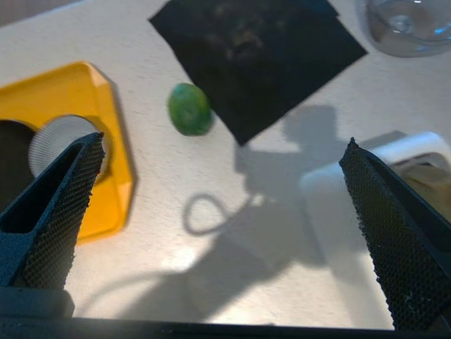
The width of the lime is 6 cm.
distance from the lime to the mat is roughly 15 cm
